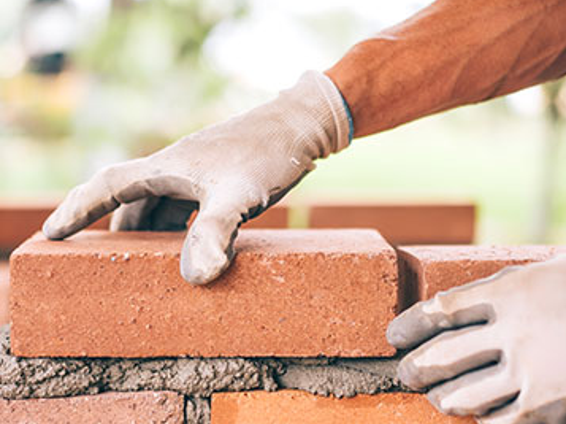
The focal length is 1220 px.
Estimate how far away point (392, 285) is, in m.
0.740
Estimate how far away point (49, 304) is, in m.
0.731
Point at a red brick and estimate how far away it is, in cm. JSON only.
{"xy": [205, 316], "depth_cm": 73.7}
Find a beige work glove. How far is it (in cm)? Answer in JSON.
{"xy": [560, 340], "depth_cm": 69.4}
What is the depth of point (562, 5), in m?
0.886
